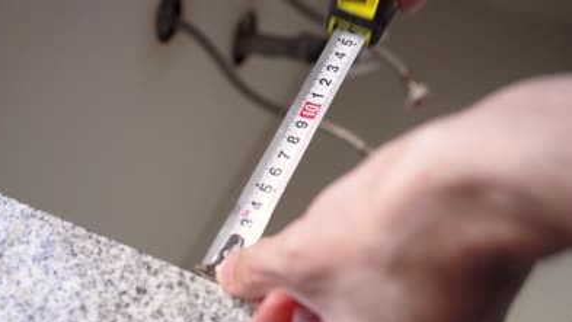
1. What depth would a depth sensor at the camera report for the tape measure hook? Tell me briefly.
Roughly 0.423 m.
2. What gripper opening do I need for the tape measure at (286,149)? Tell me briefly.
Looks like 0.015 m.
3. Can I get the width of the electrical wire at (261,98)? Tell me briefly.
Something like 0.009 m.
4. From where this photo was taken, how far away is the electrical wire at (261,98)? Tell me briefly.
The electrical wire at (261,98) sits about 0.808 m away.
